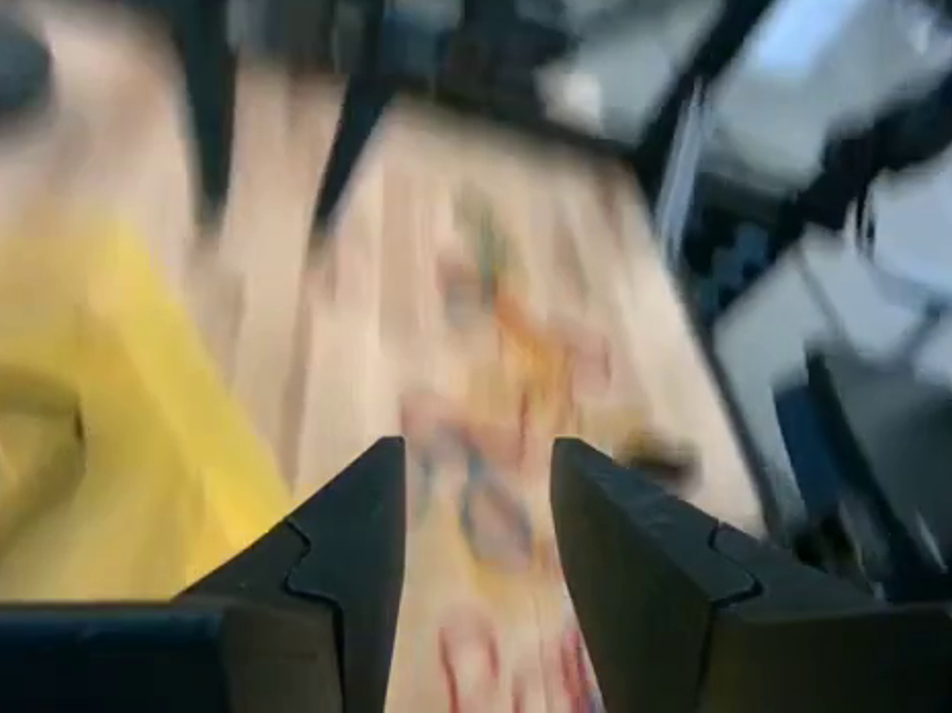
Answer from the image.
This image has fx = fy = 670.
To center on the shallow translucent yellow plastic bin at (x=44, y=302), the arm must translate left.
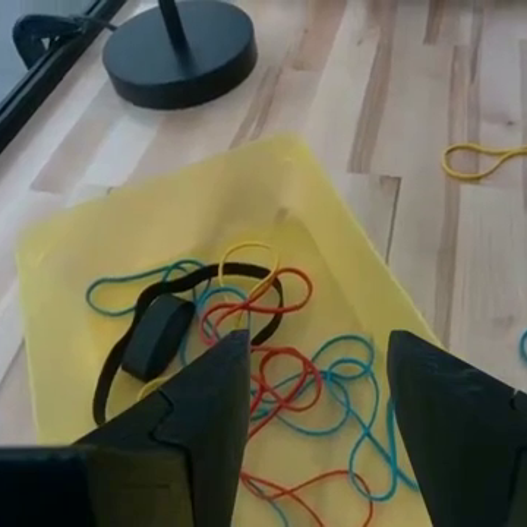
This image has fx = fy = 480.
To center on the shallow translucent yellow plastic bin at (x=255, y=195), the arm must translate left.
